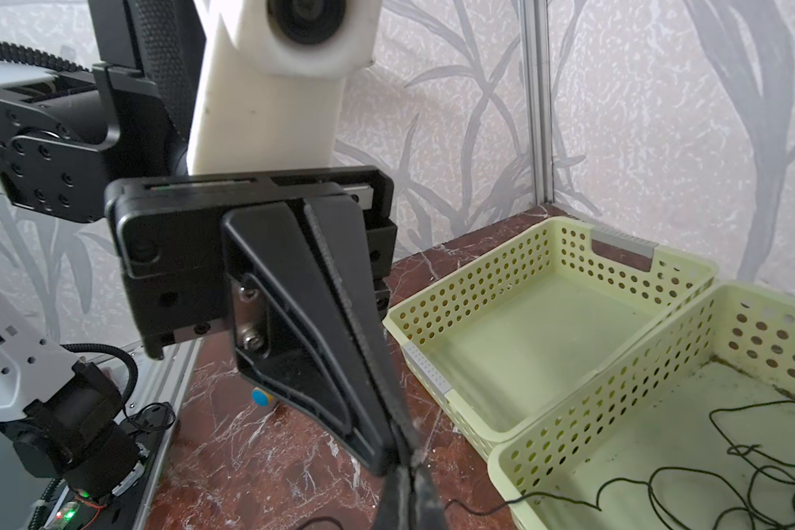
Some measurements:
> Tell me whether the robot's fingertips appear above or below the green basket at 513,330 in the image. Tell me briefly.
The robot's fingertips appear below the green basket at 513,330 in the image.
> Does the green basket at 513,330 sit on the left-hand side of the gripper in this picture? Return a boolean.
false
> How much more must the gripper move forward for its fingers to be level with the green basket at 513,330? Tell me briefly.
Looks like 33.0 cm.
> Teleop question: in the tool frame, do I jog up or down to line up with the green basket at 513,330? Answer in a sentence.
It's down in the gripper's frame.
